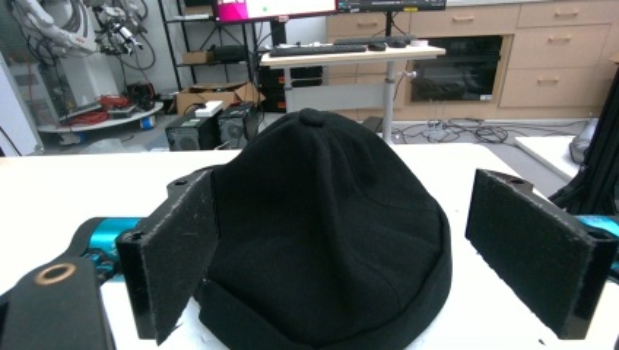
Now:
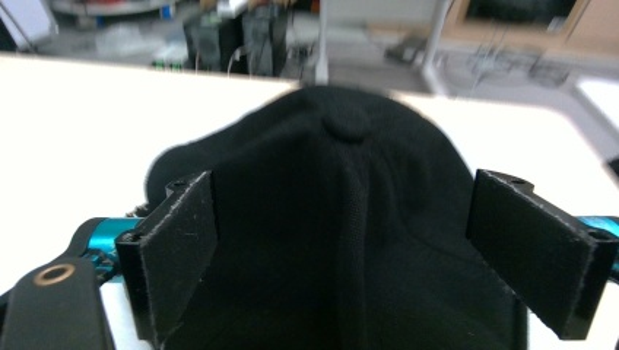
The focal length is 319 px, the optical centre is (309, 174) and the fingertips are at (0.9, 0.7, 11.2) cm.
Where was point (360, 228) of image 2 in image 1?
[329, 180]
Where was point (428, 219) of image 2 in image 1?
[378, 190]
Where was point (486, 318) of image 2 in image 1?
[422, 234]
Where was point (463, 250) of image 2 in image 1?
[404, 205]
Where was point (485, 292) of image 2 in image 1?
[420, 222]
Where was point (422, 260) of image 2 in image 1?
[377, 210]
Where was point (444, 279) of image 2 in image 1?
[393, 219]
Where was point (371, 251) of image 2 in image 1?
[341, 200]
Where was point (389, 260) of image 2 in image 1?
[354, 208]
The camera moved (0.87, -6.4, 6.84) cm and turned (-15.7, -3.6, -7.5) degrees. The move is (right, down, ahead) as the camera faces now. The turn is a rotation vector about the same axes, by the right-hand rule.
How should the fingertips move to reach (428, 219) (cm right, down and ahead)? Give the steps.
Match in image 1: (378, 190)
Lens distortion: small
With the camera's turn undone = (378, 190) rotated by (15.7, 3.6, 7.5) degrees = (404, 112)
Shift in y = 112 - 219 = -107 px
Pixels from centre = 112 - 174 = -62 px
Depth = (focal length · move down - pixels from centre · move ahead) / shift = (319 · (-6.4) - (-62) · 6.84) / (-107) = (-2041.6 - (-424.08)) / (-107) = -1617.52 / (-107) = 15.1 cm
Right of the camera = (x - centre x) · depth / focal length = (428 - 309) · 15.1 / 319 = 5.6 cm
Down from the camera = (y - centre y) · depth / focal length = (219 - 174) · 15.1 / 319 = 2.1 cm
Offset = (right, down, depth) - fingertips = (5.6, 2.1, 15.1) - (0.9, 0.7, 11.2) = (4.7, 1.4, 3.9) cm
If I closed now, would that point be between the fingertips? no
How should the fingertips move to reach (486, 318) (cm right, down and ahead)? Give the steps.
Match in image 1: (422, 234)
Lens distortion: small
With the camera's turn undone = (422, 234) rotated by (15.7, 3.6, 7.5) degrees = (439, 162)
Shift in y = 162 - 318 = -156 px
Pixels from centre = 162 - 174 = -12 px
Depth = (focal length · move down - pixels from centre · move ahead) / shift = (319 · (-6.4) - (-12) · 6.84) / (-156) = (-2041.6 - (-82.08)) / (-156) = -1959.52 / (-156) = 12.6 cm
Right of the camera ≈ 7.1 cm
Down from the camera ≈ 5.8 cm
Offset = (right, down, depth) - fingertips = (7.1, 5.8, 12.6) - (0.9, 0.7, 11.2) = (6.2, 5.1, 1.4) cm
If I closed now, would that point be between the fingertips? no
